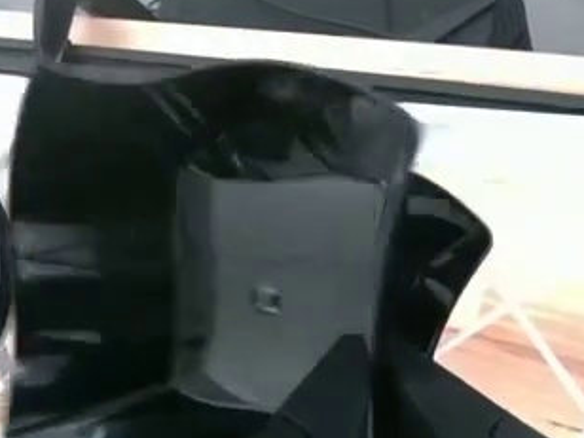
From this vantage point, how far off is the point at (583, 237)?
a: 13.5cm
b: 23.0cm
a
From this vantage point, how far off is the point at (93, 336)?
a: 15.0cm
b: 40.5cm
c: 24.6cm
a
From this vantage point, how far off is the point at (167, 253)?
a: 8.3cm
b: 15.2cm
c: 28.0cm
b
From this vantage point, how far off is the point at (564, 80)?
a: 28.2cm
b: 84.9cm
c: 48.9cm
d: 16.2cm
a
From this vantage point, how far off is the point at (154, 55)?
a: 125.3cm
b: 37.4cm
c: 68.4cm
b
